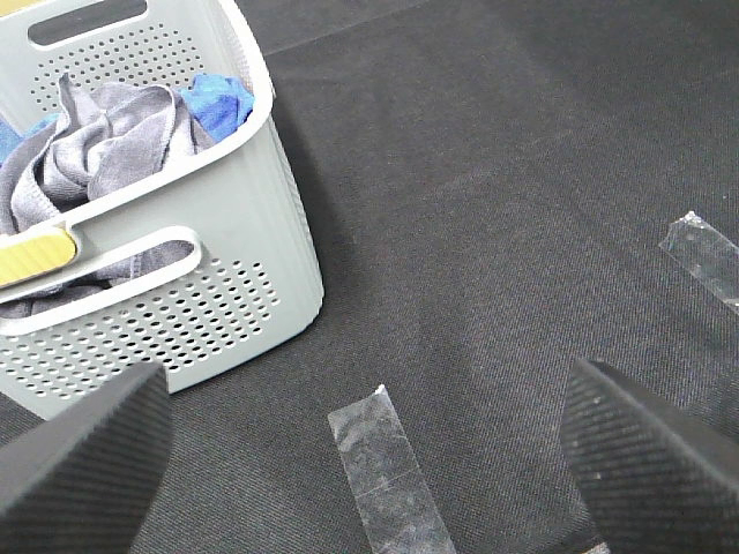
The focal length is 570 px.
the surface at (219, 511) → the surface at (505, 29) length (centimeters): 58.5
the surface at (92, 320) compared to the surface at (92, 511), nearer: surface at (92, 511)
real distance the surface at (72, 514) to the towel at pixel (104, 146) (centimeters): 40.9
